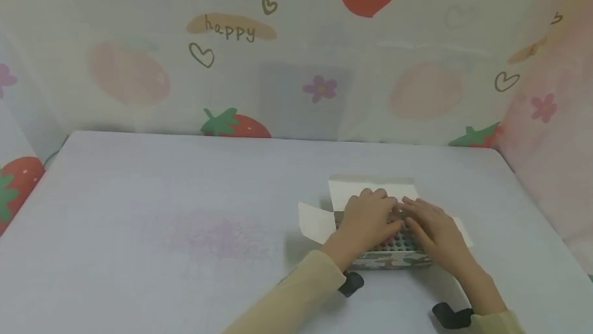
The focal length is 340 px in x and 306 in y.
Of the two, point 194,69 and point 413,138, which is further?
point 413,138

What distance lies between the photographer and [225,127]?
76.3 cm

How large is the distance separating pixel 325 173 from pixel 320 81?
0.23 m

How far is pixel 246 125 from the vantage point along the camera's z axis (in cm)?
75.5

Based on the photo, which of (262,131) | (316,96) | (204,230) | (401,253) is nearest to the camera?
(401,253)

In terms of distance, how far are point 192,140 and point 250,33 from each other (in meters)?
0.33

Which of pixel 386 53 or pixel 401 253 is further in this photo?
pixel 386 53

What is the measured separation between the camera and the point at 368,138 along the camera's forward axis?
801mm

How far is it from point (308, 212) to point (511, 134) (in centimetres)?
60.1

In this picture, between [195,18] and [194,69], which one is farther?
[194,69]

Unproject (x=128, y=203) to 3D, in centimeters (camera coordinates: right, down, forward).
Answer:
(-31.2, 7.3, 63.6)

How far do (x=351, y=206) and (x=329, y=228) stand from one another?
2.02 inches

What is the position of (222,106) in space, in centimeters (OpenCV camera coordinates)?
(-15.7, -14.5, 71.0)

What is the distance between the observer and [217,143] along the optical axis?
0.80m

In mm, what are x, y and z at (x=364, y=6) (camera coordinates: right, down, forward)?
(113, -296, 535)

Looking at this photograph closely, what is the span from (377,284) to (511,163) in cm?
50.0

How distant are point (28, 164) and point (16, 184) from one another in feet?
0.16

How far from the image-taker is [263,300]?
0.40 metres

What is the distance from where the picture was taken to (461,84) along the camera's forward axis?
2.196 ft

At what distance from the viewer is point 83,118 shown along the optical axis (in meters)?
0.73

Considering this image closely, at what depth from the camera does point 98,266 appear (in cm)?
54.6

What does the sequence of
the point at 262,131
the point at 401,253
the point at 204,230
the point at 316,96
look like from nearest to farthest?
1. the point at 401,253
2. the point at 204,230
3. the point at 316,96
4. the point at 262,131

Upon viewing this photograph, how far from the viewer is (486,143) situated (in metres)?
0.82
